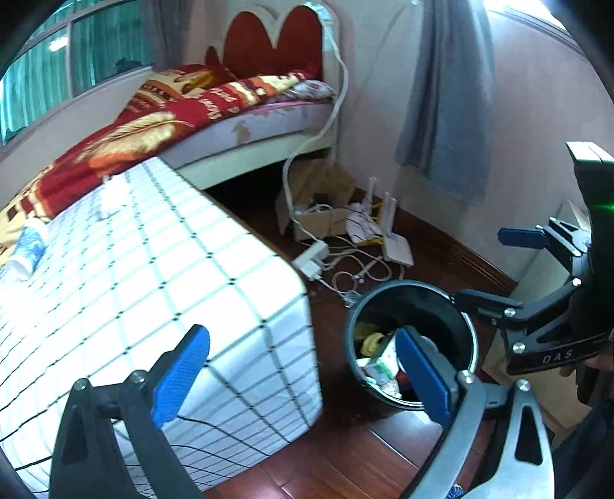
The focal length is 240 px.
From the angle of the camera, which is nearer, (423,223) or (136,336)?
(136,336)

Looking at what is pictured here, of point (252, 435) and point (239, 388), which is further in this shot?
point (252, 435)

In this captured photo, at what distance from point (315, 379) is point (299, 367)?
0.177ft

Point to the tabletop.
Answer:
[154, 261]

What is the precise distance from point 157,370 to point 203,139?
0.66 meters

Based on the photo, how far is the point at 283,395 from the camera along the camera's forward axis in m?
0.23

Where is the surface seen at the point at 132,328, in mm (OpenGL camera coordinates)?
(-120, -48, -131)

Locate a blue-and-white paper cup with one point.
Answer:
(27, 250)

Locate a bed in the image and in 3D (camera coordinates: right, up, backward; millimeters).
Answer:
(269, 119), at (-102, 465, -663)

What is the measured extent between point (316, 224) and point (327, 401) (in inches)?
22.59

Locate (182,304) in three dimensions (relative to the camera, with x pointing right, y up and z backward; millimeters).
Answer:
(-82, -30, -146)

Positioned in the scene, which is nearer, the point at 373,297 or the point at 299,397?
the point at 299,397

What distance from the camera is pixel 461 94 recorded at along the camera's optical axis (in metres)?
0.36

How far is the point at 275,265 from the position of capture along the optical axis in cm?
16.7

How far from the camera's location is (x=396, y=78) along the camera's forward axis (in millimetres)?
584

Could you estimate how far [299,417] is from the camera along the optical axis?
0.28 meters

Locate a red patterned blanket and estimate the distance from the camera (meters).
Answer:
[154,119], 0.451 meters

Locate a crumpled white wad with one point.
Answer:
(111, 200)

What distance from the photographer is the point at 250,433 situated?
23.0 cm

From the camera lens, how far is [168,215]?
0.760 feet

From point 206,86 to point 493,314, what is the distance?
58.54 inches

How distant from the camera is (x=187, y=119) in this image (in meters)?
0.49

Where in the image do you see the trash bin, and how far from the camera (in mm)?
(351, 334), 337 mm
